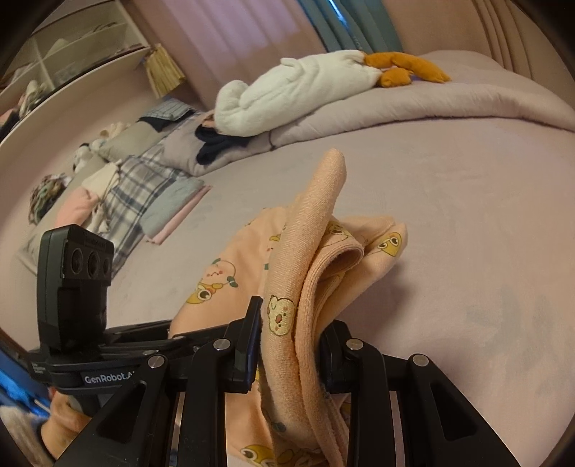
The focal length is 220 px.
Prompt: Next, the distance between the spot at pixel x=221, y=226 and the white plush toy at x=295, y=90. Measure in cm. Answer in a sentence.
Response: The direct distance between the spot at pixel x=221, y=226 and the white plush toy at x=295, y=90 works out to 36.5 cm.

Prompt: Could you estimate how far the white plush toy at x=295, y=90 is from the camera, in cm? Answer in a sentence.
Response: In camera coordinates, the white plush toy at x=295, y=90 has a depth of 43.3 cm.

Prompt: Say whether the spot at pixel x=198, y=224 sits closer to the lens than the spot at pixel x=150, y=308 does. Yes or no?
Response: No.

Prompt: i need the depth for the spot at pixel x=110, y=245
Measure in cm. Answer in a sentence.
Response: The distance between the lens and the spot at pixel x=110, y=245 is 11.2 cm.

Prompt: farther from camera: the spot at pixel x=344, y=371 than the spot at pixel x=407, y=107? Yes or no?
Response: No.

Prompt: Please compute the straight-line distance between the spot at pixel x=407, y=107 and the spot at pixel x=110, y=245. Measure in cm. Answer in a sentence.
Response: The straight-line distance between the spot at pixel x=407, y=107 and the spot at pixel x=110, y=245 is 58.4 cm.

